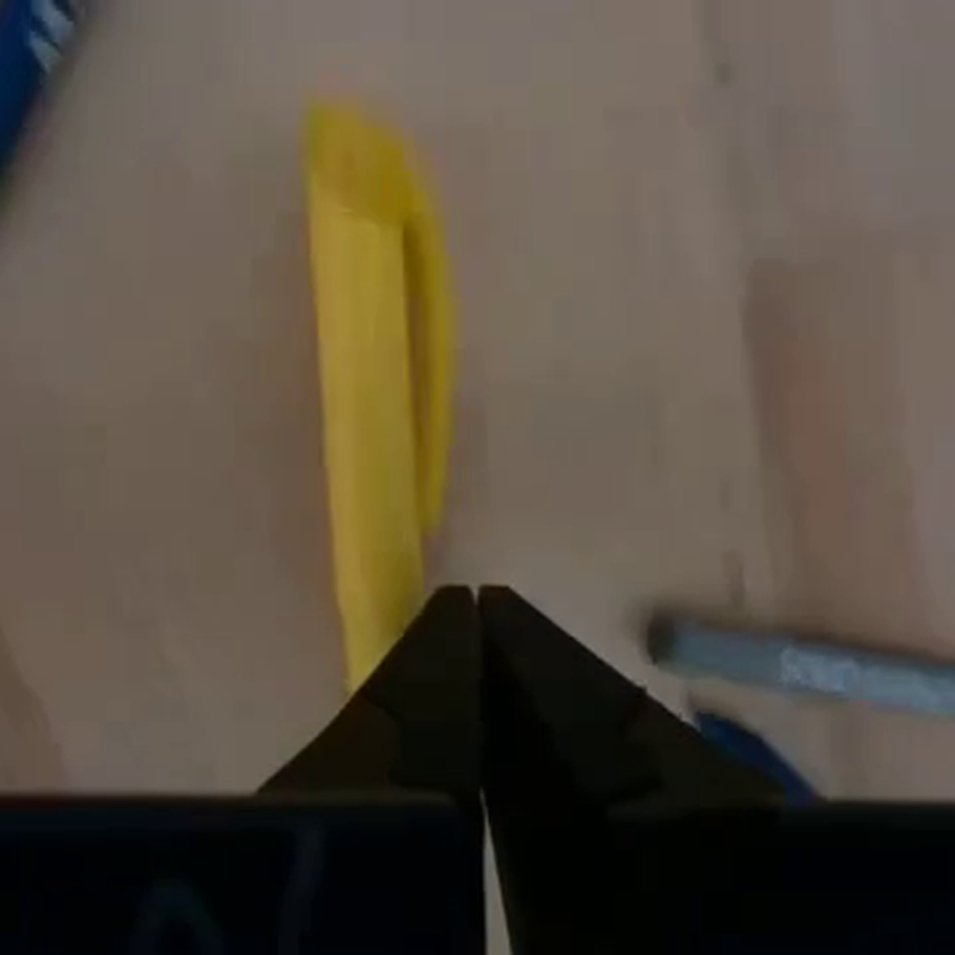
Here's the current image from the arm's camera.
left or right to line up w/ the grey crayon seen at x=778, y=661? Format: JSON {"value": "right"}
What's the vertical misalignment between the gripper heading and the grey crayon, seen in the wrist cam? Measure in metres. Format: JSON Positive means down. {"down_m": 0.012}
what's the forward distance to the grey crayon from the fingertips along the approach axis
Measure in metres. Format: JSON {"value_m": 0.013}
